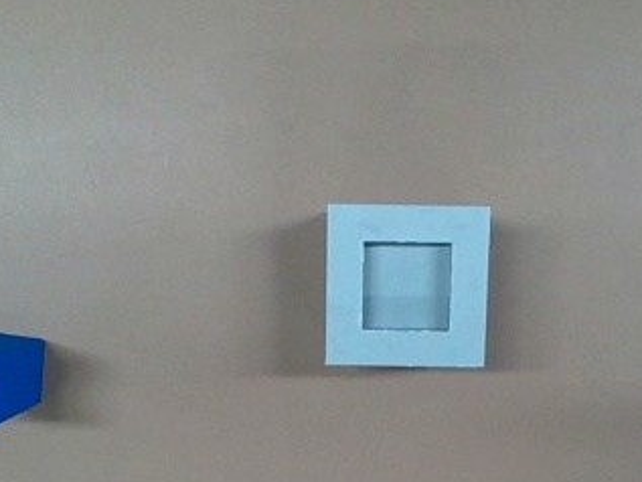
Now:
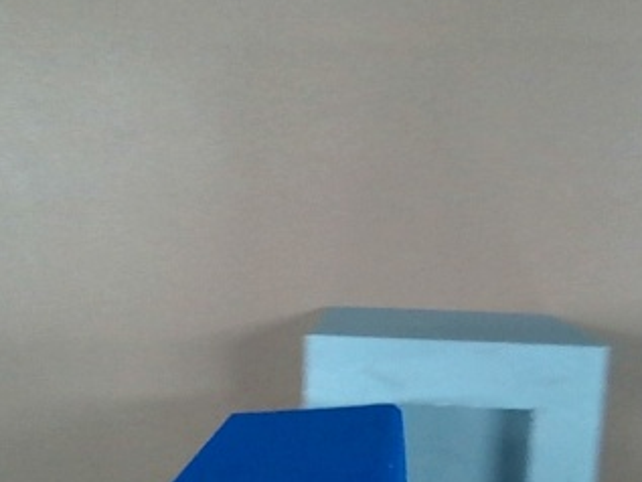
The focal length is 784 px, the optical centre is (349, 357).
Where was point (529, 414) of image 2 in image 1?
[449, 246]
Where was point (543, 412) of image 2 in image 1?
[457, 244]
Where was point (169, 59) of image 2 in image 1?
[237, 64]
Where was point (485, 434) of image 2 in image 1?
[427, 261]
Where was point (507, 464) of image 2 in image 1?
[441, 279]
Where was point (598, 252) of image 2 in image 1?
[498, 173]
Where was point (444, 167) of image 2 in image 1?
[403, 124]
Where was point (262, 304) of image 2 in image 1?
[295, 210]
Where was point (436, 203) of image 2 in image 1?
[399, 146]
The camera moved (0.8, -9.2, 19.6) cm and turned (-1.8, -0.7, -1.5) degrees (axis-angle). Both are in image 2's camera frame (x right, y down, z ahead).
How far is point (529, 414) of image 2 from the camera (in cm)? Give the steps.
Match in image 1: (449, 246)
Lens distortion: small
Corrected for the turn = (449, 246) rotated by (1.8, 0.7, 1.5) degrees = (462, 223)
Parallax in y = 223 - 414 = -191 px
Pixels from centre = 223 - 357 = -134 px
Depth = (focal length * move down - pixels from centre * move ahead) / parallax = (784 * (-9.2) - (-134) * 19.6) / (-191) = (-7212.8 - (-2626.4)) / (-191) = -4586.4 / (-191) = 24.0 cm
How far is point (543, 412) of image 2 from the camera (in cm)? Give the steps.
Match in image 1: (457, 244)
Lens distortion: small
Corrected for the turn = (457, 244) rotated by (1.8, 0.7, 1.5) degrees = (471, 222)
Parallax in y = 222 - 412 = -190 px
Pixels from centre = 222 - 357 = -135 px
Depth = (focal length * move down - pixels from centre * move ahead) / parallax = (784 * (-9.2) - (-135) * 19.6) / (-190) = (-7212.8 - (-2646)) / (-190) = -4566.8 / (-190) = 24.0 cm
